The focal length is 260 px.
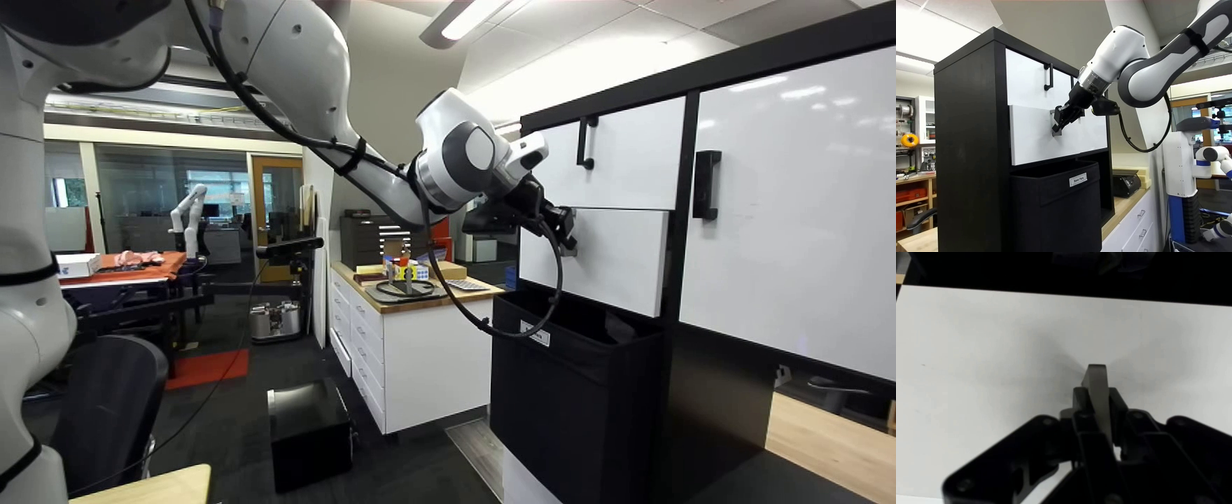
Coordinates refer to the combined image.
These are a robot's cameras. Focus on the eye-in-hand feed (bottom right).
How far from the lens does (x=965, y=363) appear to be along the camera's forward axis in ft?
0.675

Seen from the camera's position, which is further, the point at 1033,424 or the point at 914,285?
the point at 914,285

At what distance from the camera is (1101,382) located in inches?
6.32

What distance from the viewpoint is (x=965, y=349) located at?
210 millimetres

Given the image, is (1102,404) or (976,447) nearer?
(1102,404)

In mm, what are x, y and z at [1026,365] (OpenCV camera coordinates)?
(-30, -10, 208)

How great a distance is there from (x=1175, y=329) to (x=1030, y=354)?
125mm

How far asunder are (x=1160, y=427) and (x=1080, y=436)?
47 millimetres

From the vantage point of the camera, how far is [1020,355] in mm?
211

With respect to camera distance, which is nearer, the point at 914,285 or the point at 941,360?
the point at 941,360

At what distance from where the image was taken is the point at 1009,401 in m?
0.197

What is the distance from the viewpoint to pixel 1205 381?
21.1 cm

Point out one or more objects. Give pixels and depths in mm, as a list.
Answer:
- grey handle (1098, 374): 164 mm

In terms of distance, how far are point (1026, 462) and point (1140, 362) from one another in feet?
0.471

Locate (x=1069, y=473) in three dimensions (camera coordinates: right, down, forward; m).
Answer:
(0.002, 0.035, 0.093)

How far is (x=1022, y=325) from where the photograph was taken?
0.722 feet

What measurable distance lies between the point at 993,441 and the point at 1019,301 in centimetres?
12.3

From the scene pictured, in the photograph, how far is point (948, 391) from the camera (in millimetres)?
197
